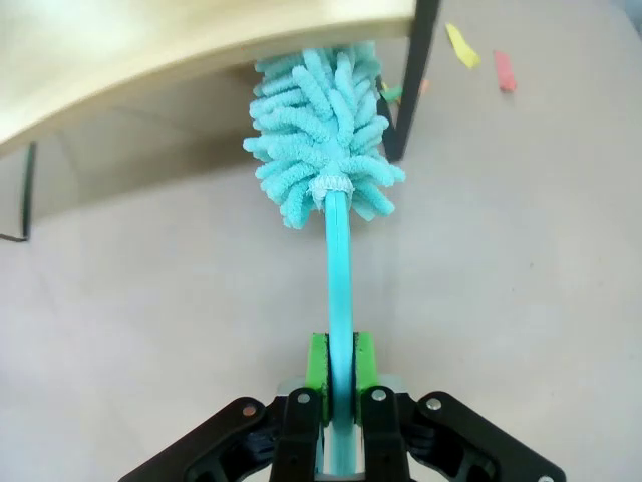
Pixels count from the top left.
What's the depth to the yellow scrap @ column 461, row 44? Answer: Roughly 270 millimeters
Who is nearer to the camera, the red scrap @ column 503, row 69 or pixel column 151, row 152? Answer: The red scrap @ column 503, row 69
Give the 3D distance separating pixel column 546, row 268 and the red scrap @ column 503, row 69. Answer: Roughly 172 millimeters
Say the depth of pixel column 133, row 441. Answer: Roughly 291 millimeters
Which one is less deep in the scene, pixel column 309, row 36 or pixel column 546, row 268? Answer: Pixel column 309, row 36
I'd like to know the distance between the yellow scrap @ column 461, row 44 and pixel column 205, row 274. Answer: Roughly 300 millimeters
